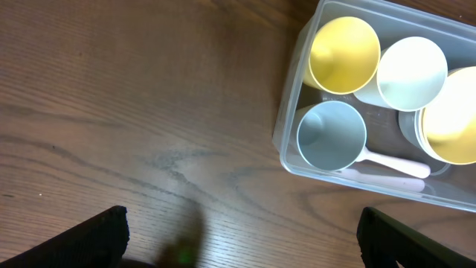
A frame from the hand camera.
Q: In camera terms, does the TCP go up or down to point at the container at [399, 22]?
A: up
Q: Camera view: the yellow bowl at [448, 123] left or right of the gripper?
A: right
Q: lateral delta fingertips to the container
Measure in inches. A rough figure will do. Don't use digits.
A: right: seven inches
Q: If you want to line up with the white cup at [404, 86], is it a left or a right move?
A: right
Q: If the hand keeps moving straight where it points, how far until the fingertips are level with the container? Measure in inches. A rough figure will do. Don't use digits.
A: eight inches
